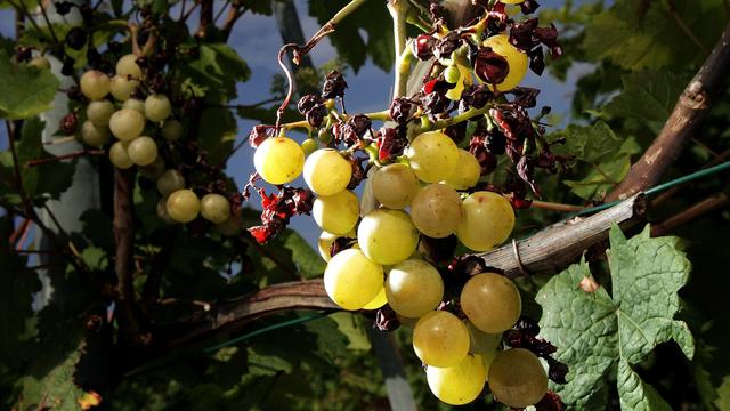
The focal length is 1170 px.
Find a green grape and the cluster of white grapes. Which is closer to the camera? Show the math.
Green grape: at (457, 380), depth ≈ 32.7 cm
Cluster of white grapes: at (140, 140), depth ≈ 52.7 cm
Compare the depths: 32.7 < 52.7
Answer: green grape
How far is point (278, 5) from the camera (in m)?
0.659
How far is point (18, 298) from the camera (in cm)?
57.6
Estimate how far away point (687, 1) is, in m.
0.583
